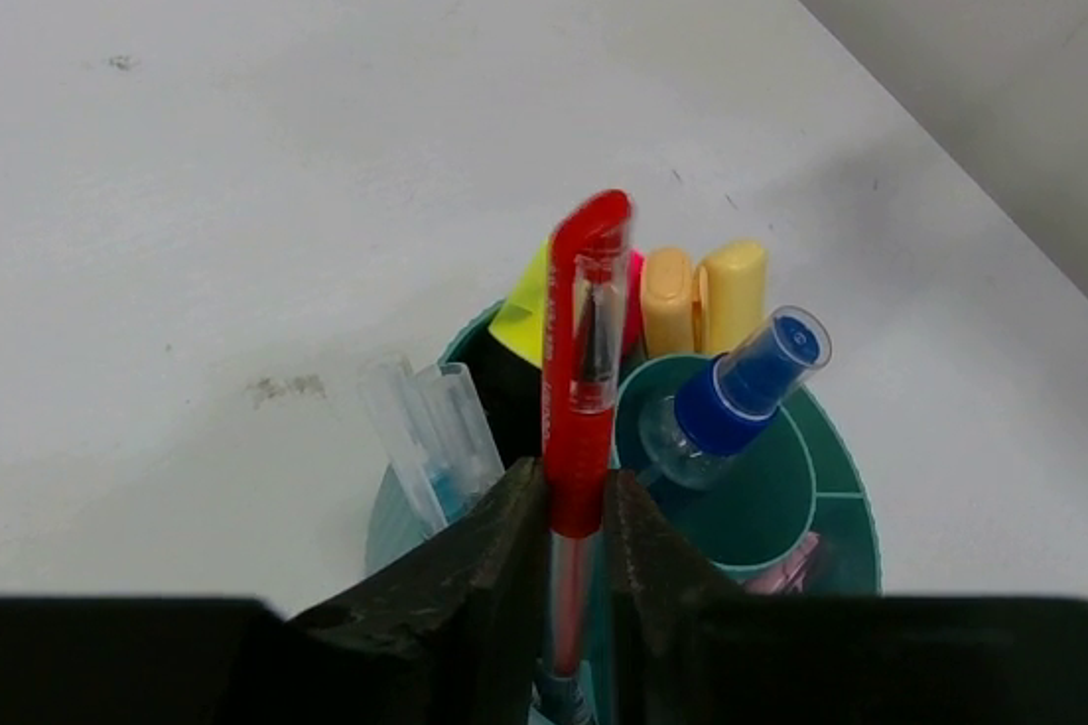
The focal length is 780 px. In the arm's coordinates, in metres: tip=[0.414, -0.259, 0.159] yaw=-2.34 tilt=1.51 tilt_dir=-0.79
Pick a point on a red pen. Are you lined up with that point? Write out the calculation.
Red pen: at (588, 270)
Where the gripper would land if lowered vertically: (571, 483)
Gap right in the picture ≈ -0.017 m (measured in the arm's xy plane; from this camera angle, the point appears right of the landing spot)
Gap up in the picture ≈ 0.010 m
Picture right, in the arm's axes = (cos(yaw), sin(yaw)) = (cos(-2.34), sin(-2.34)) = (-0.696, -0.718)
Picture up, in the arm's axes = (-sin(yaw), cos(yaw)) = (0.718, -0.696)
Move = gap right × picture right + gap up × picture up = -0.017 × (-0.696, -0.718) + 0.010 × (0.718, -0.696) = (0.019, 0.005) m
Goal = tip + move = (0.414, -0.259) + (0.019, 0.005) = (0.433, -0.254) m
Distance to move = √(0.019² + 0.005²) = 0.01965 m
Lined up (within 0.02 m)? 0.01965 < 0.02, so yes
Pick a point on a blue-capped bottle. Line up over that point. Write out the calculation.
Blue-capped bottle: at (692, 430)
Where the gripper would land if lowered vertically: (571, 483)
Gap right in the picture ≈ 0.040 m
Gap up in the picture ≈ 0.036 m
Picture right, in the arm's axes = (cos(yaw), sin(yaw)) = (cos(-2.34), sin(-2.34)) = (-0.696, -0.718)
Picture up, in the arm's axes = (-sin(yaw), cos(yaw)) = (0.718, -0.696)
Move = gap right × picture right + gap up × picture up = 0.040 × (-0.696, -0.718) + 0.036 × (0.718, -0.696) = (-0.002, -0.054) m
Goal = tip + move = (0.414, -0.259) + (-0.002, -0.054) = (0.412, -0.313) m
Distance to move = √((-0.002)² + (-0.054)²) = 0.054 m
Lined up already (within 0.02 m)? 0.054 ≥ 0.02, so no
